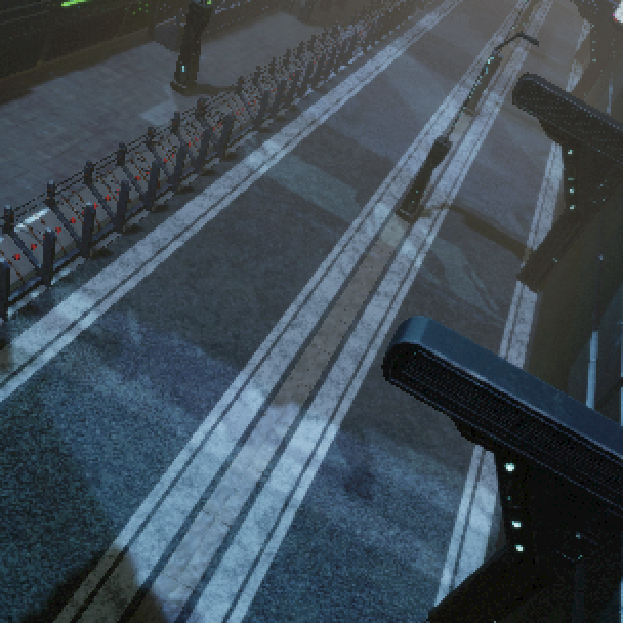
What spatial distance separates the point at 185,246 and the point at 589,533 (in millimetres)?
10661

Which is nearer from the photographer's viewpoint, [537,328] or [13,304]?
[13,304]

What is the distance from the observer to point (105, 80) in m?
19.5

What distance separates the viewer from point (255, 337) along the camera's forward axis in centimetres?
1389

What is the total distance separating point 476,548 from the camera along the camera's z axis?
38.4 feet

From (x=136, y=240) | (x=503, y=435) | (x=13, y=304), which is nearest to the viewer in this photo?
(x=503, y=435)

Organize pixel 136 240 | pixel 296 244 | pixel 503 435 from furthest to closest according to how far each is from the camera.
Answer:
pixel 296 244 → pixel 136 240 → pixel 503 435

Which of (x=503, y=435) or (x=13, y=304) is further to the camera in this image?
(x=13, y=304)

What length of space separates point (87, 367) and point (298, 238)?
710 centimetres

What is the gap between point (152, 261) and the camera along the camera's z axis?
14.5m

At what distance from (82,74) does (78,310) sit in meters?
9.32

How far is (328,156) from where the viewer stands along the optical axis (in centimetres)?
2110

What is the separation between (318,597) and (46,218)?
8.82m

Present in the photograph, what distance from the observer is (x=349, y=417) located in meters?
13.1

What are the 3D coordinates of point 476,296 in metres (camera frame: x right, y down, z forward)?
(4.62, -0.34, 18.26)

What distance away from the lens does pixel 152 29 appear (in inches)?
878

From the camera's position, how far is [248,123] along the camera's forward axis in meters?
20.3

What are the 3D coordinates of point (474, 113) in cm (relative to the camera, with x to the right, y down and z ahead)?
(699, -821, 2889)

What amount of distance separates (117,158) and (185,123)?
311cm

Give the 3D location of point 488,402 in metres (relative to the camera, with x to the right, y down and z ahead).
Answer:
(2.05, 1.08, 7.40)

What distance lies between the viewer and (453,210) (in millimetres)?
21620

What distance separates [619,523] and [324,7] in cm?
2809

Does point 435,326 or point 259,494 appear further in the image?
point 259,494
